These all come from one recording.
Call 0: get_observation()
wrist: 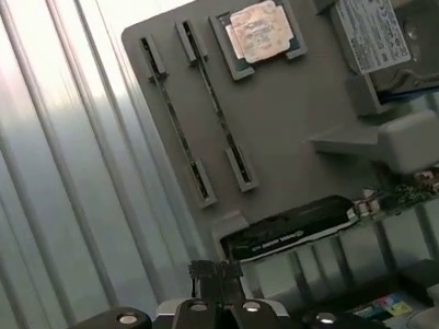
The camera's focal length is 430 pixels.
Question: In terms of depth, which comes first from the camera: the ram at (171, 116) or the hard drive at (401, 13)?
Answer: hard drive

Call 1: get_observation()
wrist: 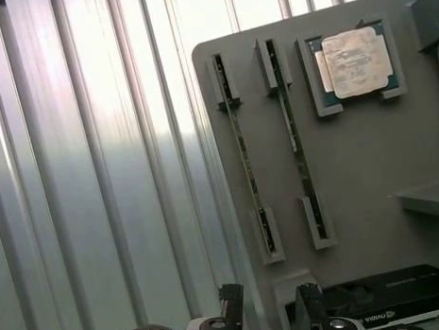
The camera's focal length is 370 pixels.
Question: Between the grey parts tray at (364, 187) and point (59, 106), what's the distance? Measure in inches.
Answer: 9.0

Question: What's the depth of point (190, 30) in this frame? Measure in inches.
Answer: 10.9

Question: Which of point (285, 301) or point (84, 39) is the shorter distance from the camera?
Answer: point (285, 301)

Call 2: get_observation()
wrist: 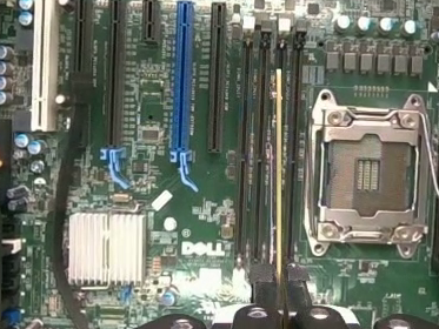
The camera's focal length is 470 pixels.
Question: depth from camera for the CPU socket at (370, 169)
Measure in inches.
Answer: 11.0

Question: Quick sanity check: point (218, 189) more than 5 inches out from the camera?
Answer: yes

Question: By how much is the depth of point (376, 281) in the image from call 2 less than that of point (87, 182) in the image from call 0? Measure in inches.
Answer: 2.8

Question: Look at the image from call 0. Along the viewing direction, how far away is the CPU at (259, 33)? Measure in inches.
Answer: 13.5

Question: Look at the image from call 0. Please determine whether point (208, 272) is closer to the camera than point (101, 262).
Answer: yes

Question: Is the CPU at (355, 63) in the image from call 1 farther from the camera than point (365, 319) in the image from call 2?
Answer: no

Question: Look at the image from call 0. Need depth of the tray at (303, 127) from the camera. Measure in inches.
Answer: 14.3

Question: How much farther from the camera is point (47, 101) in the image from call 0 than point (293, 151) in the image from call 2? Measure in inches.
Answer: 2.8

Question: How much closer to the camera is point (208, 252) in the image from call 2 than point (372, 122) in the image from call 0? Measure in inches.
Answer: 3.1

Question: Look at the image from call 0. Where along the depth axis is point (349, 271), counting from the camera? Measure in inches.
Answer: 15.2

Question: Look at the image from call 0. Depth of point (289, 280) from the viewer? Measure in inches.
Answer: 15.0

